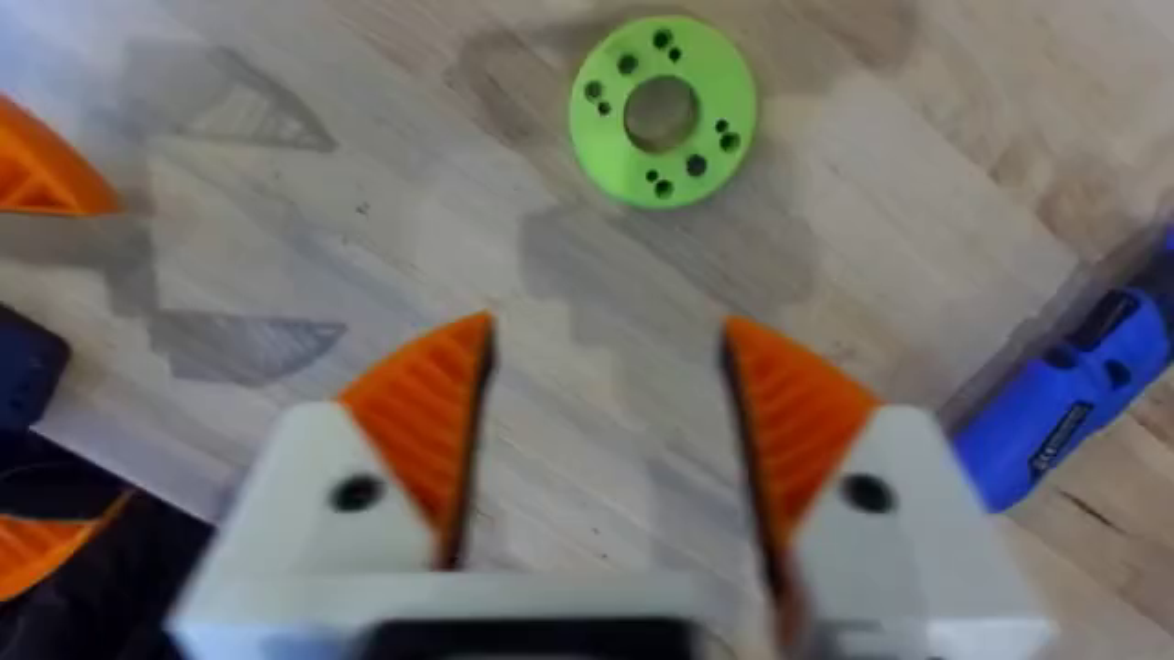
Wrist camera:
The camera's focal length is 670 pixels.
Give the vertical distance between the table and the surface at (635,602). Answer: 0.290 m
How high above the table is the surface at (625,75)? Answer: 0.019 m
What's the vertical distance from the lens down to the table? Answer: 0.350 m
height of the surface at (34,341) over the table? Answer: 0.015 m
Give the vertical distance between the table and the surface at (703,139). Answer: 0.020 m
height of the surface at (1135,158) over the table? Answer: 0.000 m
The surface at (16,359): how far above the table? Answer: 0.022 m
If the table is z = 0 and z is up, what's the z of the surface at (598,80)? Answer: 0.020 m
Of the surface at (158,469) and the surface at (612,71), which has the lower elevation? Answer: the surface at (158,469)
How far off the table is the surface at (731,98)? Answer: 0.019 m
